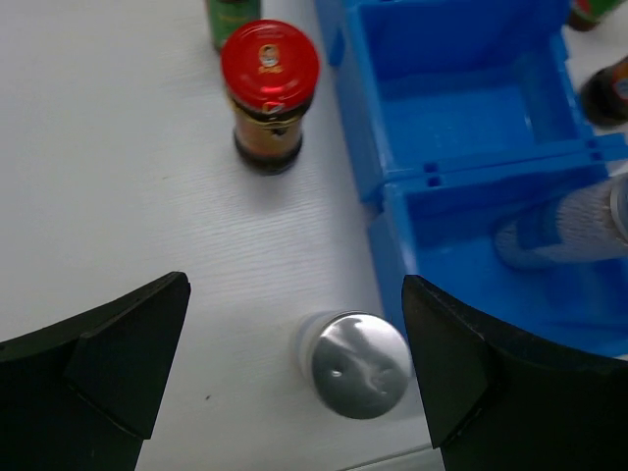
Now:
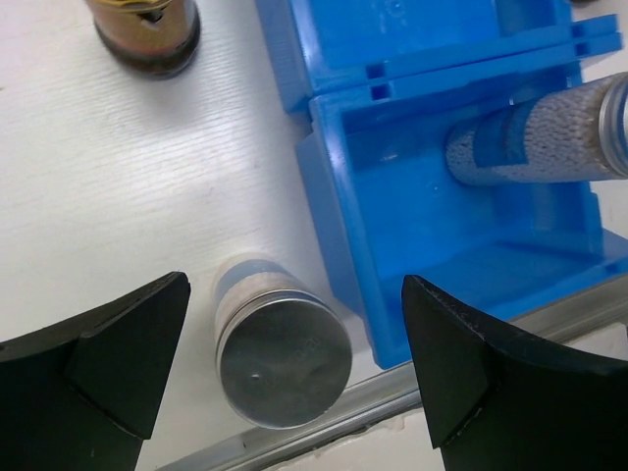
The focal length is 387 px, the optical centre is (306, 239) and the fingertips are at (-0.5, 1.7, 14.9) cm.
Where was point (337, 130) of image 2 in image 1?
[402, 209]
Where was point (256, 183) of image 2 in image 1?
[334, 254]
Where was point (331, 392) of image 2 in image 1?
[394, 391]
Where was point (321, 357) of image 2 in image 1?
[386, 361]
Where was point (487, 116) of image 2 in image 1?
[528, 210]
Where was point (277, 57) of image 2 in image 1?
[356, 161]
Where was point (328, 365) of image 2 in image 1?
[391, 368]
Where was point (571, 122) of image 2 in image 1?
[591, 207]
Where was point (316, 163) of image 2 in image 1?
[384, 238]
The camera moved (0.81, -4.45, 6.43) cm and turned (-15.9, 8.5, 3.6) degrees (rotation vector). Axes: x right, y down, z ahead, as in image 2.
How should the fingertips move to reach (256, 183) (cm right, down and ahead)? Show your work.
Match in image 1: (334, 254)
Lens distortion: small
Corrected for the turn = (334, 254) rotated by (15.9, -8.5, -3.6) degrees = (274, 145)
Disparity in y = 145 - 183 = -38 px
Pixels from centre = 145 - 239 = -94 px
Depth = (focal length · move down - pixels from centre · move ahead) / disparity = (387 · (-4.45) - (-94) · 6.43) / (-38) = (-1722.15 - (-604.42)) / (-38) = -1117.73 / (-38) = 29.4 cm
Right of the camera = (x - centre x) · depth / focal length = (256 - 306) · 29.4 / 387 = -3.8 cm
Down from the camera = (y - centre y) · depth / focal length = (183 - 239) · 29.4 / 387 = -4.3 cm
From the fingertips = (right, down, depth) - fingertips = (-3.8, -4.3, 29.4) - (-0.5, 1.7, 14.9) = (-3.3, -6.0, 14.5) cm
Between the fingers? no
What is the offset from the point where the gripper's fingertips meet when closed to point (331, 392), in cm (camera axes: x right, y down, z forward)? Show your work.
Match in image 1: (394, 391)
Lens distortion: small
Corrected for the turn = (394, 391) rotated by (15.9, -8.5, -3.6) degrees = (337, 271)
Disparity in y = 271 - 392 = -121 px
Pixels from centre = 271 - 239 = 32 px
Depth = (focal length · move down - pixels from centre · move ahead) / disparity = (387 · (-4.45) - 32 · 6.43) / (-121) = (-1722.15 - 205.76) / (-121) = -1927.91 / (-121) = 15.9 cm
Right of the camera = (x - centre x) · depth / focal length = (331 - 306) · 15.9 / 387 = 1.0 cm
Down from the camera = (y - centre y) · depth / focal length = (392 - 239) · 15.9 / 387 = 6.3 cm
From the fingertips = (right, down, depth) - fingertips = (1.0, 6.3, 15.9) - (-0.5, 1.7, 14.9) = (1.5, 4.6, 1.0) cm
Between the fingers? no
